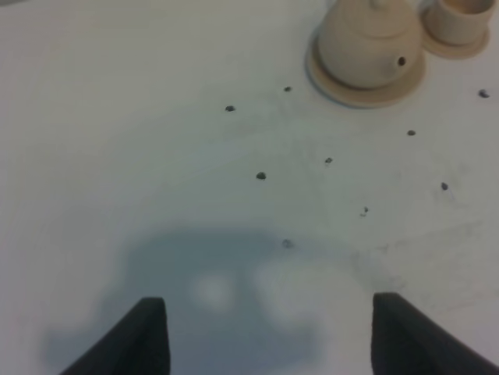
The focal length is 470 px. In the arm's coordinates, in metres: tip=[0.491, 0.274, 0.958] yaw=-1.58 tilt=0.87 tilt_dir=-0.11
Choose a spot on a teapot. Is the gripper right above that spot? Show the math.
Teapot: at (366, 43)
Where the gripper would land: below the image
Gap right in the image ≈ 0.107 m
Gap up in the image ≈ 0.246 m
Image right, in the arm's axes = (cos(yaw), sin(yaw)) = (cos(-1.58), sin(-1.58)) = (-0.009, -1.000)
Image up, in the arm's axes = (-sin(yaw), cos(yaw)) = (1.000, -0.009)
Move = gap right · image right + gap up · image up = 0.107 · (-0.009, -1.000) + 0.246 · (1.000, -0.009) = (0.245, -0.109) m
Goal = tip + move = (0.491, 0.274) + (0.245, -0.109) = (0.736, 0.165) m
Distance to move = √(0.245² + (-0.109)²) = 0.268 m
Lined up (within 0.02 m)? 0.268 ≥ 0.02, so no
